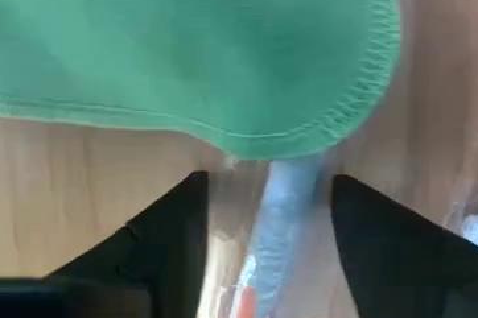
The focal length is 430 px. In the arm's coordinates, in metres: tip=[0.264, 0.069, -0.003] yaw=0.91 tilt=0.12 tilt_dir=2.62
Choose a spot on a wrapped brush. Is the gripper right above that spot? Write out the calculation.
Wrapped brush: pixel (273, 231)
Spot straight below the gripper: (273, 200)
Error right in the image ≈ 0.000 m
Error up in the image ≈ -0.006 m
Image right, in the arm's axes = (cos(yaw), sin(yaw)) = (cos(0.91), sin(0.91)) = (0.614, 0.790)
Image up, in the arm's axes = (-sin(yaw), cos(yaw)) = (-0.790, 0.614)
Move = error right × image right + error up × image up = 0.000 × (0.614, 0.790) + (-0.006) × (-0.790, 0.614) = (0.005, -0.004) m
New position = tip + move = (0.264, 0.069) + (0.005, -0.004) = (0.269, 0.065) m
Distance to move = √(0.005² + (-0.004)²) = 0.006 m
Lined up (within 0.02 m)? 0.006 < 0.02, so yes
